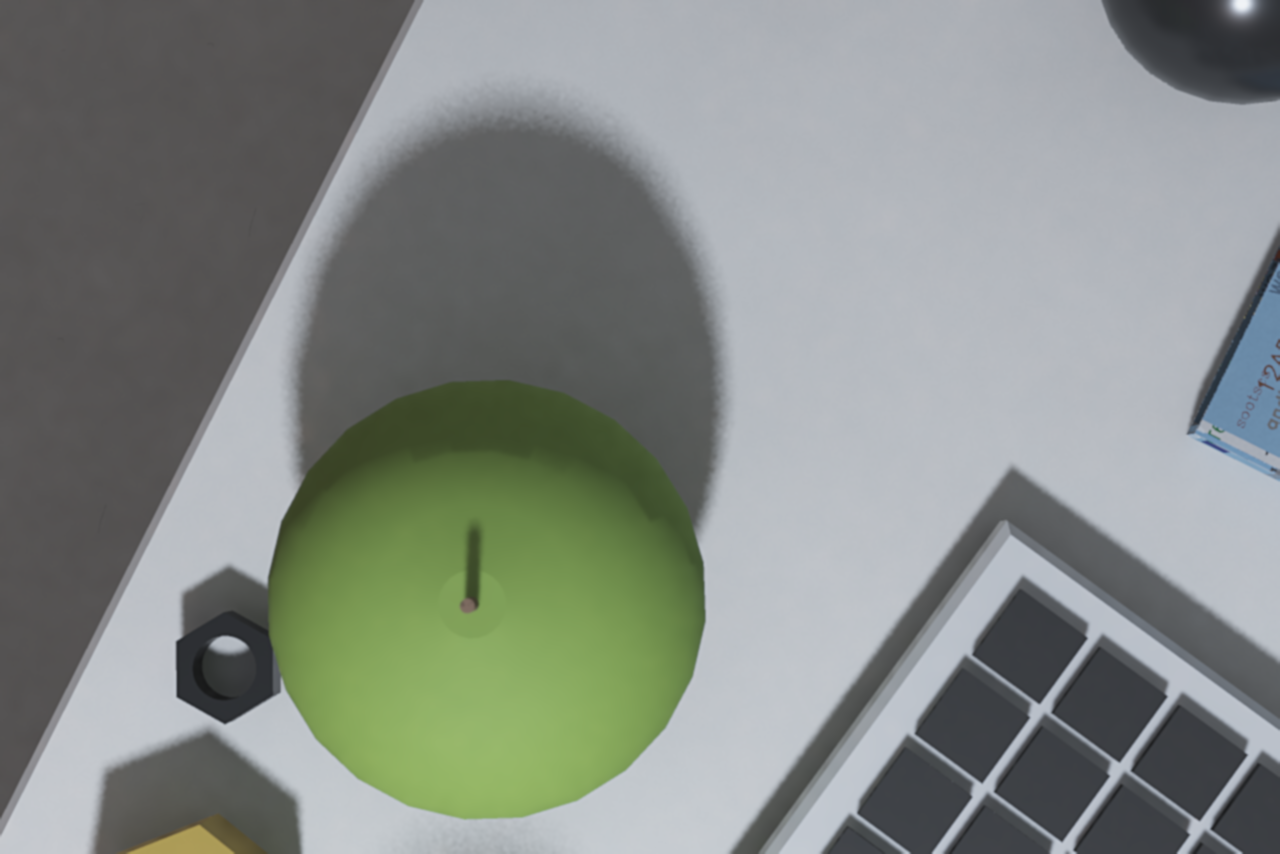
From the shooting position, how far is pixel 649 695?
444 millimetres

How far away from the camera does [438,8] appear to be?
1.667 ft

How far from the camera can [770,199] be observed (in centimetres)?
50.6

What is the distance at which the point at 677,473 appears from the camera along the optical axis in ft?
1.652

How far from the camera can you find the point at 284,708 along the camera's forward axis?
0.503m

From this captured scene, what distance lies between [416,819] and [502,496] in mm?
98

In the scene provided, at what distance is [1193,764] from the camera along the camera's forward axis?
48.3 cm

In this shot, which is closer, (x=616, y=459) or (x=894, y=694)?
(x=616, y=459)

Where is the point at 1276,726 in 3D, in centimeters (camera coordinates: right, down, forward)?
(12.4, 5.8, 48.6)

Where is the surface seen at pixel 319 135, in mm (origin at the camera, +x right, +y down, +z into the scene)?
(-164, -149, 1277)

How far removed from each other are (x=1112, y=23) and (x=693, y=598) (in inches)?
5.43

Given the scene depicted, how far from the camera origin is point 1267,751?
0.486 metres

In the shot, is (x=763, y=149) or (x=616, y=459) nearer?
(x=616, y=459)

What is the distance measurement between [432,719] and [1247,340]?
18.1 cm

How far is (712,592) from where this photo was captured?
0.503m

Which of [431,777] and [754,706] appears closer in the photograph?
[431,777]

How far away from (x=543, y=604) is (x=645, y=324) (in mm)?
93
